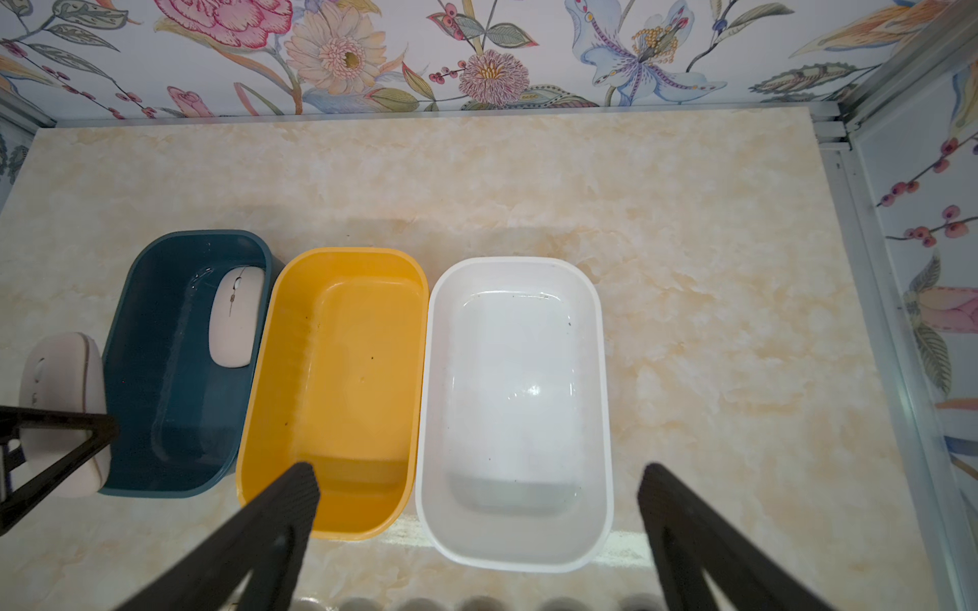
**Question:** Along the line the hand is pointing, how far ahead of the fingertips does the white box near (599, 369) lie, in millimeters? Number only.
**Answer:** 186

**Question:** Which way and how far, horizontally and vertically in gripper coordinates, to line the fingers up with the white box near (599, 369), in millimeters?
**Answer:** 108 right, then 107 down

